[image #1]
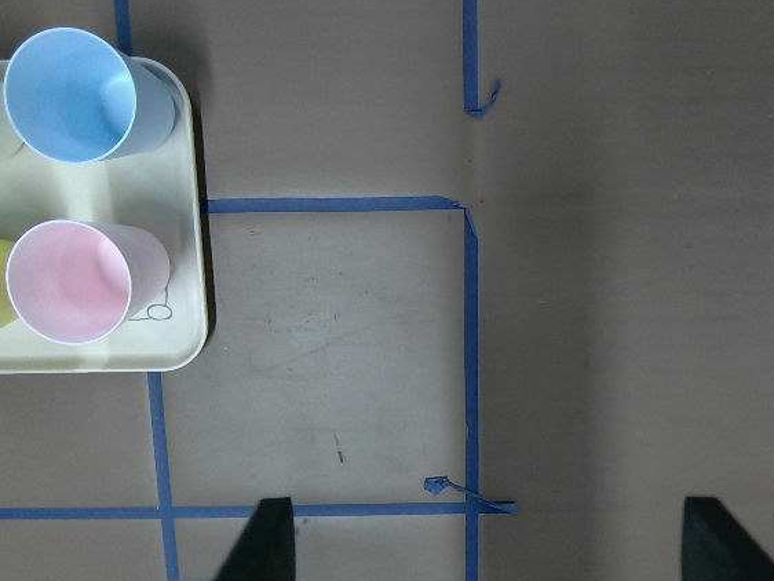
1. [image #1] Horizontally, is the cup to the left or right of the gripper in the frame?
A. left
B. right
A
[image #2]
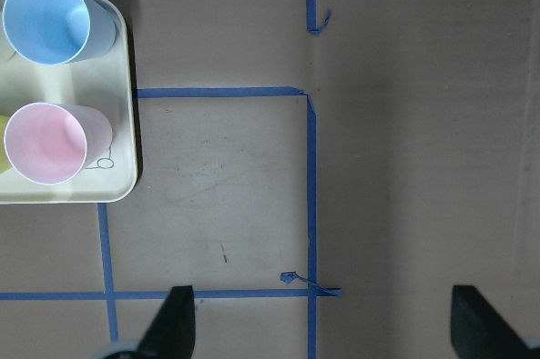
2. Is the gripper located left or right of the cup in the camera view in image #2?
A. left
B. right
B
